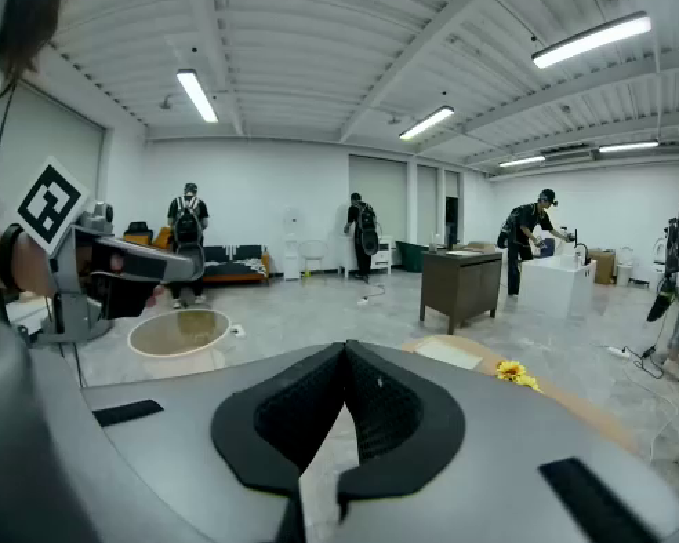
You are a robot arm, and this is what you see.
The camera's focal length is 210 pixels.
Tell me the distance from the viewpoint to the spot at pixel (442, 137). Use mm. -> 3357 millimetres
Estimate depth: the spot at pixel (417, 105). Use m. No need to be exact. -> 2.44 metres
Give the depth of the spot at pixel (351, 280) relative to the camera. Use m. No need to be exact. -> 3.87 metres
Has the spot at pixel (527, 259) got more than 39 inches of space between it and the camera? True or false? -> true
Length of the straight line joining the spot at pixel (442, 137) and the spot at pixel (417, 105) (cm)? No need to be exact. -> 128 centimetres
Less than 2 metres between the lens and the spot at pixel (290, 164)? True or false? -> false
